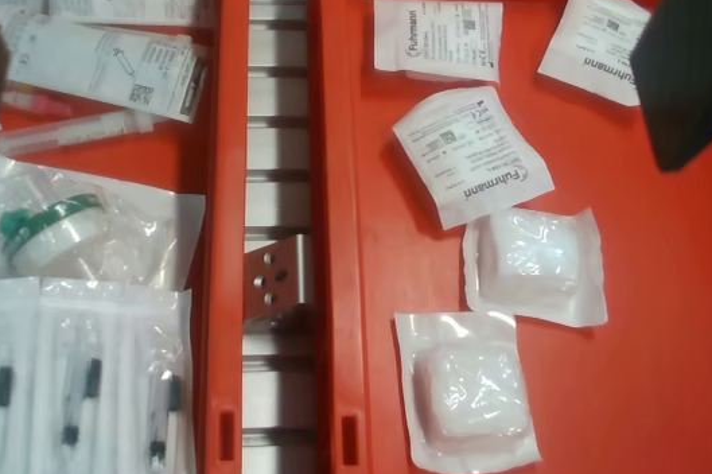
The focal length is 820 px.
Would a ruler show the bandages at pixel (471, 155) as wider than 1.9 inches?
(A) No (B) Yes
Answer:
(B) Yes
